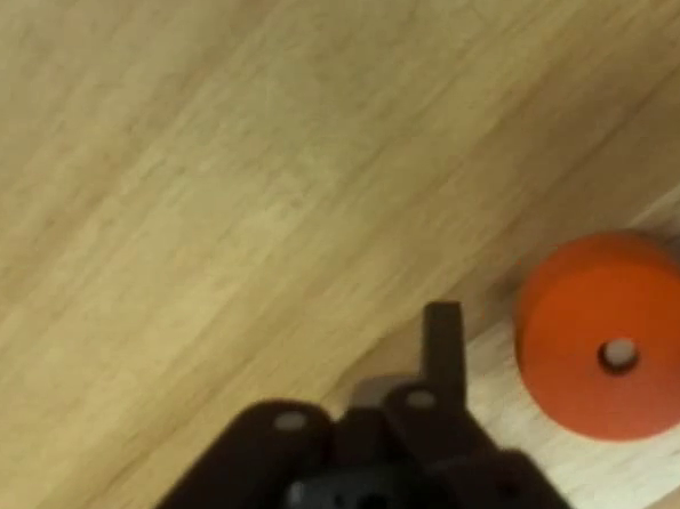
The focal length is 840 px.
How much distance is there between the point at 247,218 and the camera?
0.188m

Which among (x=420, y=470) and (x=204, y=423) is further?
(x=204, y=423)

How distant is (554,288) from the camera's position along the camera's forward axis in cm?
14.7

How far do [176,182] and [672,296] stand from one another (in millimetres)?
108

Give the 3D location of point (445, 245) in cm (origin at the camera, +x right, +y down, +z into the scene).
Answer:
(2.3, -0.2, 18.0)

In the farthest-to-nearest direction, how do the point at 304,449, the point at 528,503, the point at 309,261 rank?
1. the point at 309,261
2. the point at 304,449
3. the point at 528,503

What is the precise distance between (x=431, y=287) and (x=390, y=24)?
56 millimetres

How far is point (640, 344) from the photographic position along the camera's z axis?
145mm

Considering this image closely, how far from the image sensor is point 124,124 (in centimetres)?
18.9

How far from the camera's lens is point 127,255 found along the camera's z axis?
7.80 inches

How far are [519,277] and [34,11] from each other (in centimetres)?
11.7

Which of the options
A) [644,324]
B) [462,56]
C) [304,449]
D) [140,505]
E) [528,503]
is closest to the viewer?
[528,503]

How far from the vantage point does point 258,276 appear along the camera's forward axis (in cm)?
19.2

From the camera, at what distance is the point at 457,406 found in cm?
12.2

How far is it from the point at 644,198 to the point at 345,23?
7.0 cm

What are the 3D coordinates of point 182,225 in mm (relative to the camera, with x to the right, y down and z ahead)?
(-35, -6, 193)

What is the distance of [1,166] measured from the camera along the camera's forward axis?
198 mm

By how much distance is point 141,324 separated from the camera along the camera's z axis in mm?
203

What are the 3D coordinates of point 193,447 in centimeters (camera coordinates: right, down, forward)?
(-3.5, 4.7, 21.0)

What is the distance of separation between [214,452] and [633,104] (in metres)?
0.106

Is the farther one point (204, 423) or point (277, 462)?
point (204, 423)

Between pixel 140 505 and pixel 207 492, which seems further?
pixel 140 505

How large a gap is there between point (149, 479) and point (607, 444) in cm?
11.3
